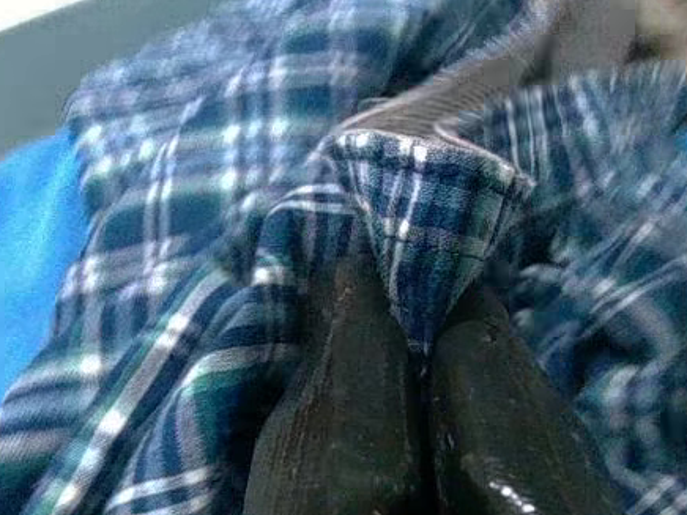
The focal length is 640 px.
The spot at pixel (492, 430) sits 0.060 metres from the camera.
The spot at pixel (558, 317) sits 0.109 metres from the camera.
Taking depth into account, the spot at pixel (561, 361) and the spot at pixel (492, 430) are 0.052 metres apart.
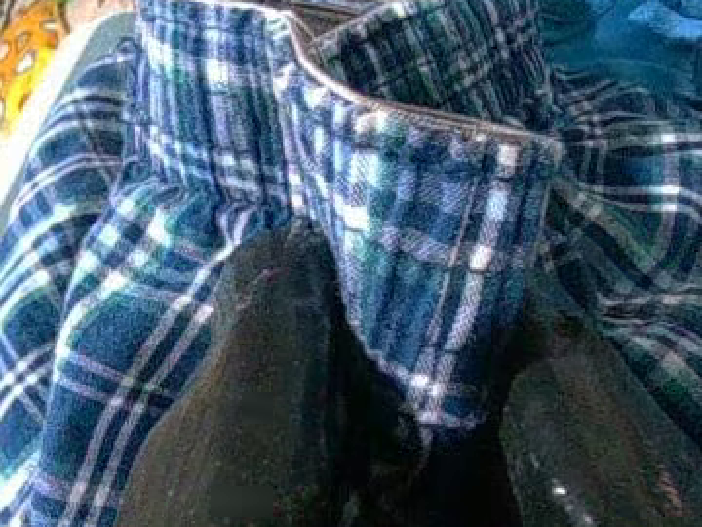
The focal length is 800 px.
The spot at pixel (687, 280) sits 0.119 metres from the camera.
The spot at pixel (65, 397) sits 0.106 metres from the camera.
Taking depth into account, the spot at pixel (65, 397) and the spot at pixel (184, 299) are 0.020 metres apart.
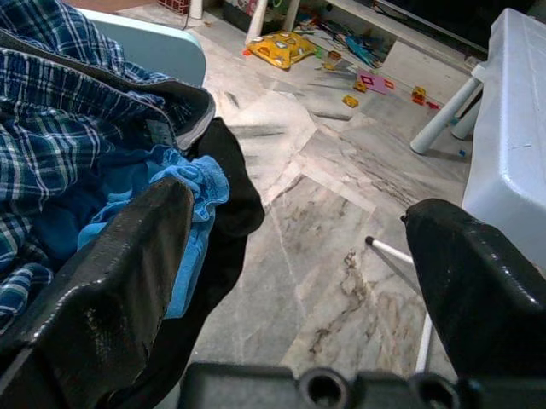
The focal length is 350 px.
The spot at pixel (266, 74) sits 1.622 metres from the camera.
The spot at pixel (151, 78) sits 0.314 metres from the camera.
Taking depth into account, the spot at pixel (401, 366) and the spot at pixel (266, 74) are 1.312 metres apart.
